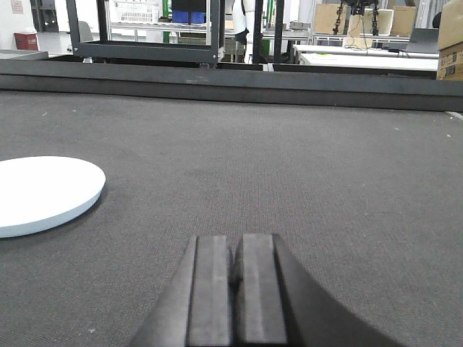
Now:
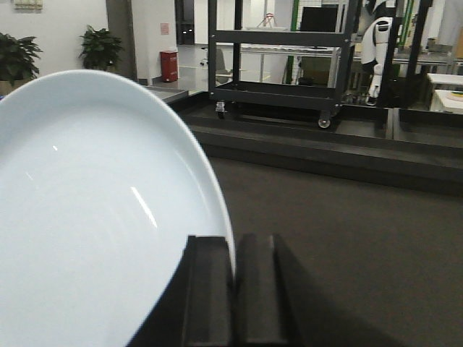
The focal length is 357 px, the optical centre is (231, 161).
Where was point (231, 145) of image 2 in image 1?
[100, 76]
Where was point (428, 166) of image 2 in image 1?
[304, 78]
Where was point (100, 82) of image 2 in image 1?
out of view
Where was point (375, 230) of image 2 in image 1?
[262, 131]
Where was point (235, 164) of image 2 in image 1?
[106, 97]
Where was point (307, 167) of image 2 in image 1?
[188, 93]
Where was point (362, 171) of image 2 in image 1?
[244, 92]
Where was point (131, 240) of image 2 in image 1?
out of view
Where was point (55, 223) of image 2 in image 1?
out of view
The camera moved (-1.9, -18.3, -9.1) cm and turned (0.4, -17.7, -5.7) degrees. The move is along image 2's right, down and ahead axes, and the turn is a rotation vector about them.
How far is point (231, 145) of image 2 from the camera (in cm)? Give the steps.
Same point in image 1: (100, 76)
Lens distortion: small
Without the rotation = (100, 76) rotated by (-0.4, 17.7, 5.7) degrees = (224, 77)
Parallax in y = 77 − 145 = -68 px
Pixels from centre = 77 − 161 = -84 px
Depth = (focal length × move down − pixels from centre × move ahead) ÷ parallax = (357 × (-18.3) − (-84) × (-9.1)) ÷ (-68) = (-6533.1 − 764.4) ÷ (-68) = -7297.5 ÷ (-68) = 107.3 cm
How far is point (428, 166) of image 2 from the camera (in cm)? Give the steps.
Same point in image 1: (304, 78)
Lens distortion: small
Without the rotation = (304, 78) rotated by (-0.4, 17.7, 5.7) degrees = (440, 85)
Parallax in y = 85 − 166 = -81 px
Pixels from centre = 85 − 161 = -76 px
Depth = (focal length × move down − pixels from centre × move ahead) ÷ parallax = (357 × (-18.3) − (-76) × (-9.1)) ÷ (-81) = (-6533.1 − 691.6) ÷ (-81) = -7224.7 ÷ (-81) = 89.2 cm
